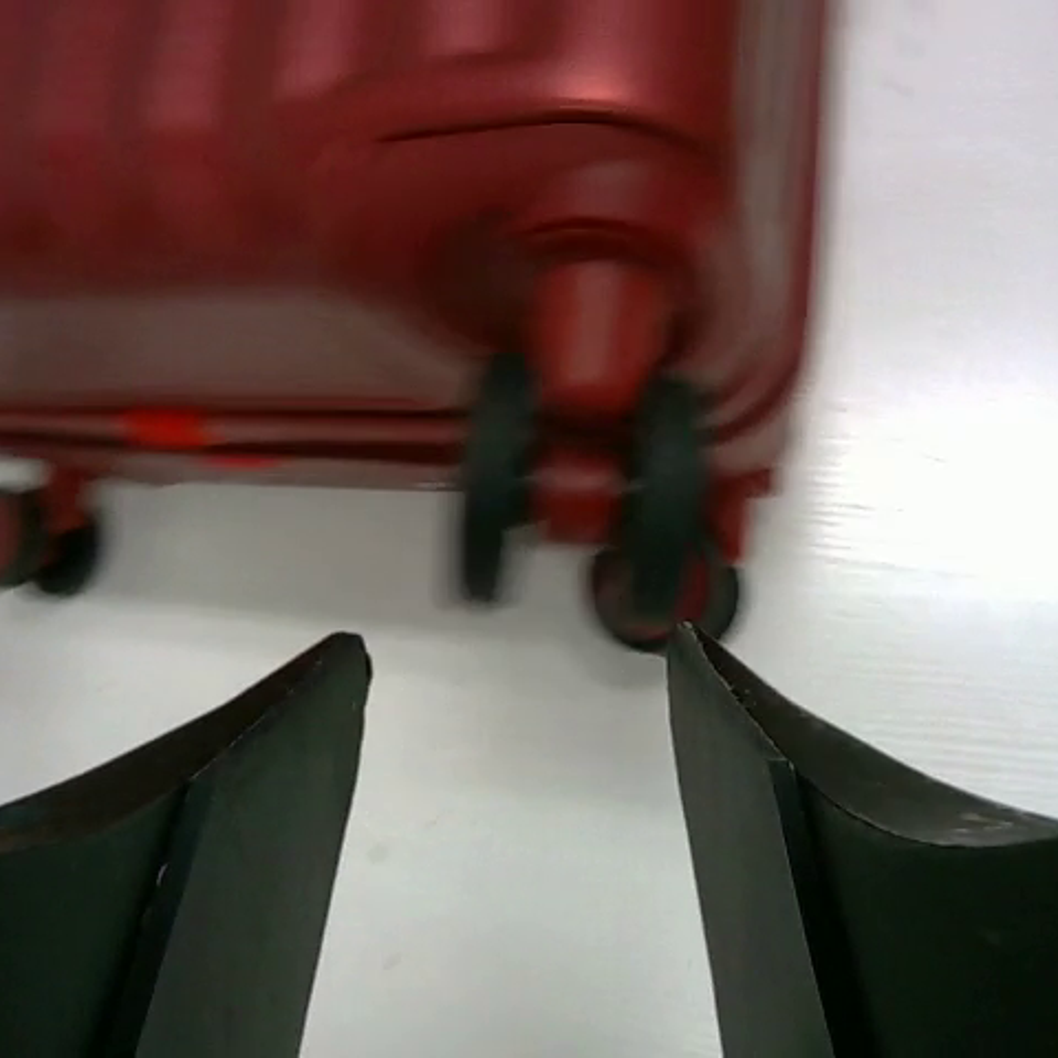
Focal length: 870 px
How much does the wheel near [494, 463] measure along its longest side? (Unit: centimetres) Maybe 5.0 centimetres.
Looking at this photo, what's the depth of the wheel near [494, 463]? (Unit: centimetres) Close to 16.3 centimetres.
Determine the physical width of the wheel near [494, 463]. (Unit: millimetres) Around 13 millimetres, I'd say.
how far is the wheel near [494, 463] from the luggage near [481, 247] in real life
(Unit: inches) The distance is about 1.7 inches.
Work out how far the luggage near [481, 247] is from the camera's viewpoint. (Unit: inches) The depth is 6.6 inches.
